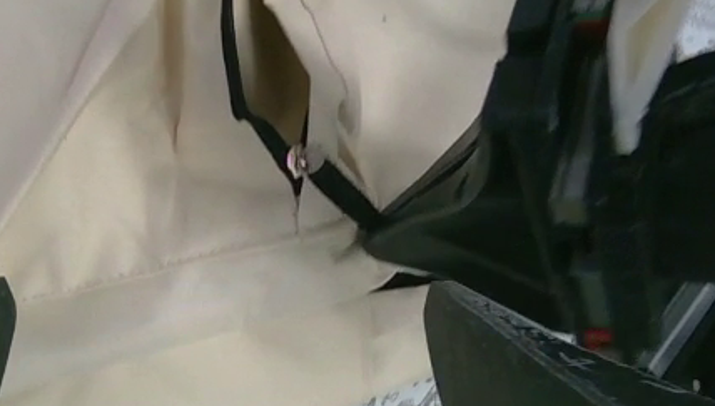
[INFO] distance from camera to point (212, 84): 10.4 in
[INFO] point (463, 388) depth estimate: 5.1 in
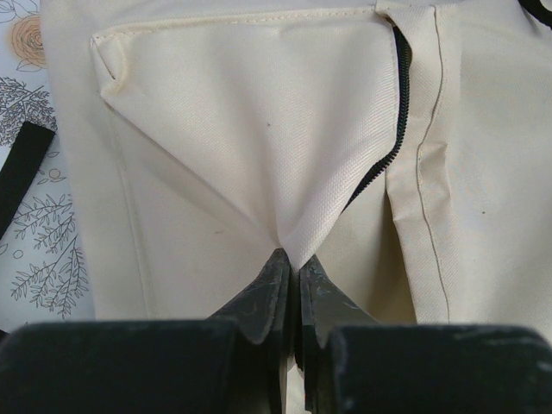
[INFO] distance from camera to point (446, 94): 7.2 in
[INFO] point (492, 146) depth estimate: 9.0 in
